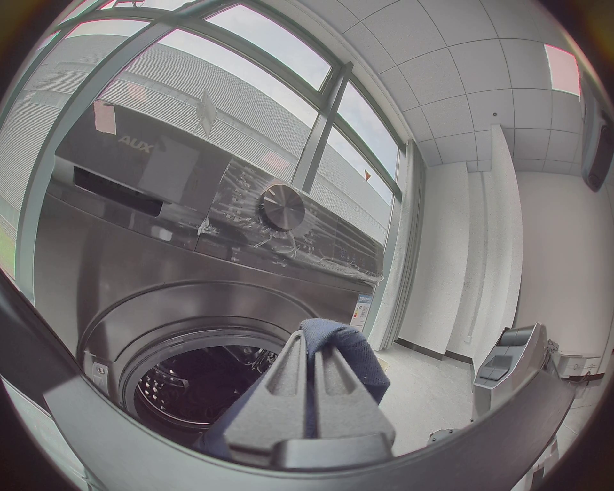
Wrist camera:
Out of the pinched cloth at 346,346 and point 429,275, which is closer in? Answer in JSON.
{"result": "pinched cloth at 346,346"}
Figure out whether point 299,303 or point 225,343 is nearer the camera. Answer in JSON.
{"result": "point 225,343"}
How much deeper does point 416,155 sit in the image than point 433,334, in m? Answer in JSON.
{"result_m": 0.33}
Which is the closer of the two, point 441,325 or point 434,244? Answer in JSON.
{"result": "point 441,325"}
